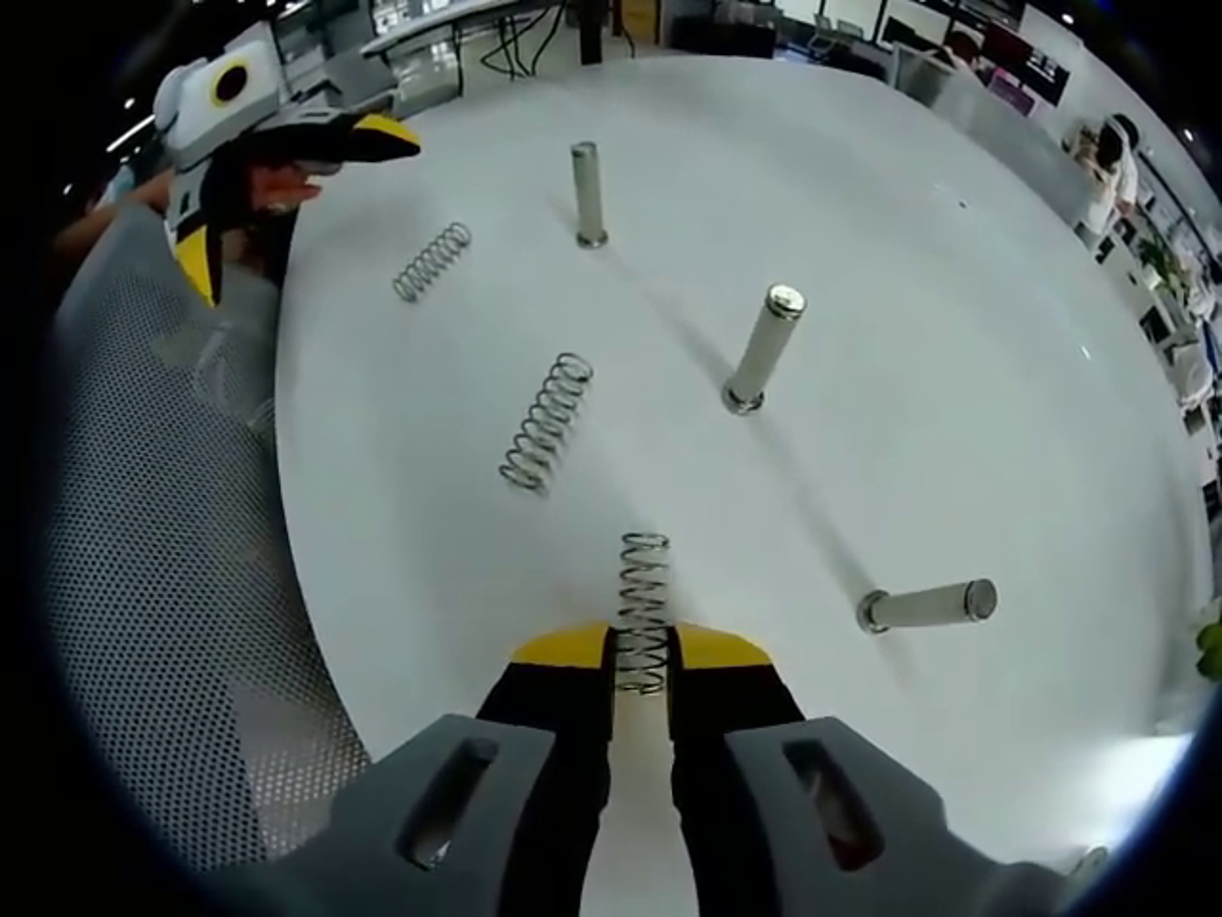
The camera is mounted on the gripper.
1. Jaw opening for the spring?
1.7 centimetres
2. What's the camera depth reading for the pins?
11.7 centimetres
